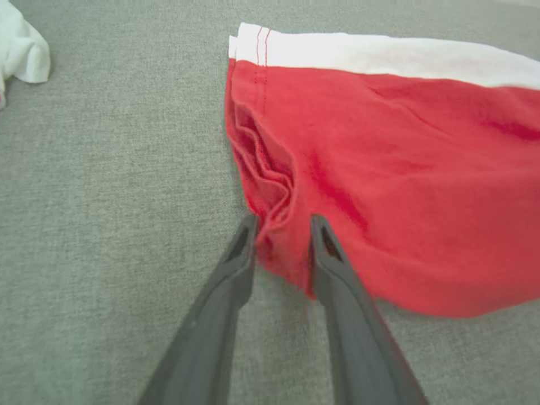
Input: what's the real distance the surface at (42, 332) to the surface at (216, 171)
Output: 85 mm
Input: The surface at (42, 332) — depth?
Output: 94 mm
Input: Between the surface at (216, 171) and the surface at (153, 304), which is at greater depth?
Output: The surface at (216, 171)
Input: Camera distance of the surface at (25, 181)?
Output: 116 mm
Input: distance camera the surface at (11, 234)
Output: 106 mm
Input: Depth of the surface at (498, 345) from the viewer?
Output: 109 mm
